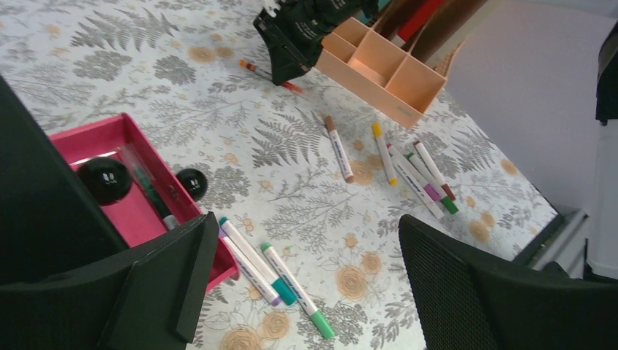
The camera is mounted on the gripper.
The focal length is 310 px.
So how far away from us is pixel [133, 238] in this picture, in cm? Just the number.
25.0
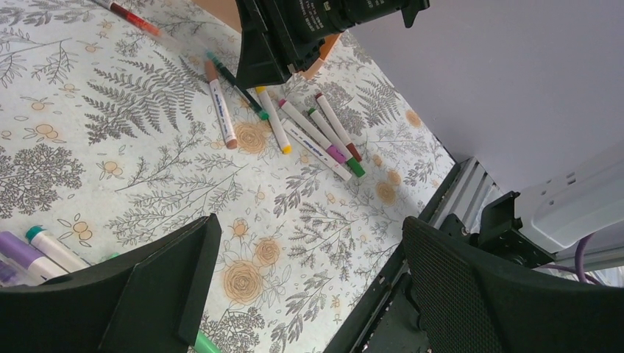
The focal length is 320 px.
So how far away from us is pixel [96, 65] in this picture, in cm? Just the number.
32.6
